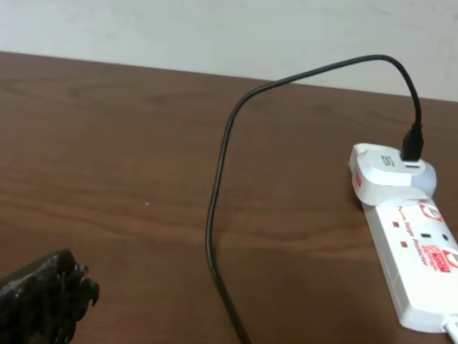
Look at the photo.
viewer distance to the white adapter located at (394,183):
0.339 metres
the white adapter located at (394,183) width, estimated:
0.061 metres
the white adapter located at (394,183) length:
0.157 metres
